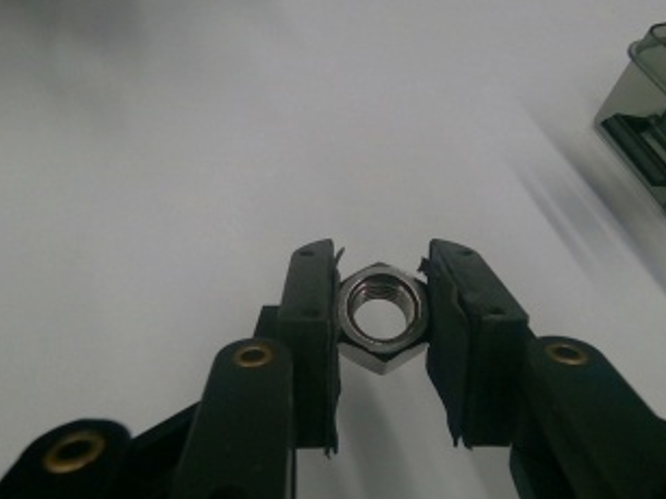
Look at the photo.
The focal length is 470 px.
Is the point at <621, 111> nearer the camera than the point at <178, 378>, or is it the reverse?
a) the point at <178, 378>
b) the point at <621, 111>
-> a) the point at <178, 378>
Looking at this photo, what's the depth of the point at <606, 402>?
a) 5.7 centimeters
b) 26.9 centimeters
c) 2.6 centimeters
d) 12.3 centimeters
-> a) 5.7 centimeters
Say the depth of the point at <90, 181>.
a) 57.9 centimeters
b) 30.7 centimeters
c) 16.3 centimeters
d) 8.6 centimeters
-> c) 16.3 centimeters
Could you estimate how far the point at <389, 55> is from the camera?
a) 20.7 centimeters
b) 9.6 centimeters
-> a) 20.7 centimeters
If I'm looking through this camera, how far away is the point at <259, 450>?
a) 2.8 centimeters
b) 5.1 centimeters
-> b) 5.1 centimeters
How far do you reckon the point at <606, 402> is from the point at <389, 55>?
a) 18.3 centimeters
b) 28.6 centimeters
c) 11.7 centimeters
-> a) 18.3 centimeters
